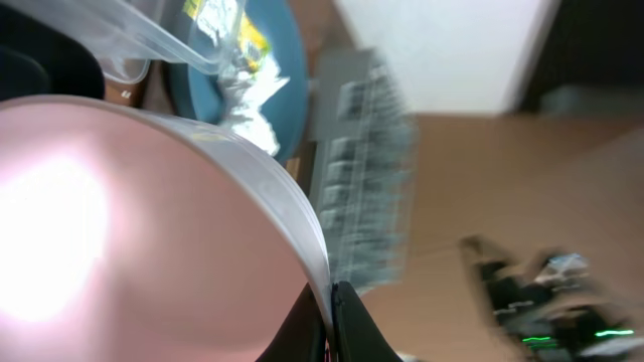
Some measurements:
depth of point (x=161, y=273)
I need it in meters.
around 0.133 meters
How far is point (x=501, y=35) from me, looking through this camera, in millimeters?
around 658 millimeters
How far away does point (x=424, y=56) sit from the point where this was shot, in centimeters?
around 77.7 centimeters
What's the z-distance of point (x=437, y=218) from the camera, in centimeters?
around 107.4 centimeters
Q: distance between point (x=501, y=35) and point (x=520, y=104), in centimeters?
around 38.1 centimeters
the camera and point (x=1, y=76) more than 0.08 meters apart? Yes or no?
yes
